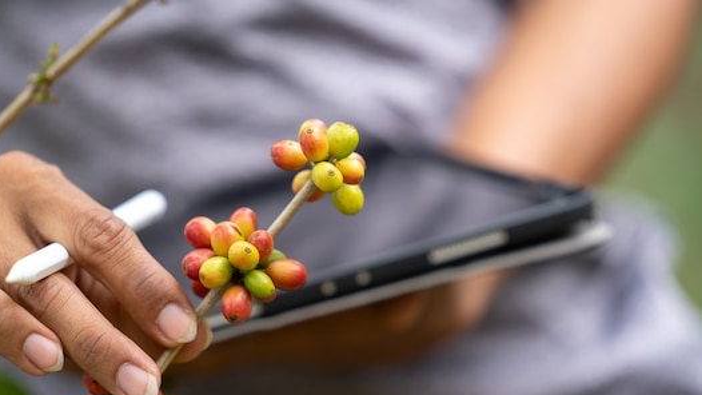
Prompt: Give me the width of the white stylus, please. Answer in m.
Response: Roughly 0.008 m

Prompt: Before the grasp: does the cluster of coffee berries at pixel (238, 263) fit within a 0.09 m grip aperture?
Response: Yes

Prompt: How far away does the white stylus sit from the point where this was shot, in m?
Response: Roughly 0.605 m

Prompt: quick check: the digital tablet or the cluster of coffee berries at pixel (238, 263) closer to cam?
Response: The cluster of coffee berries

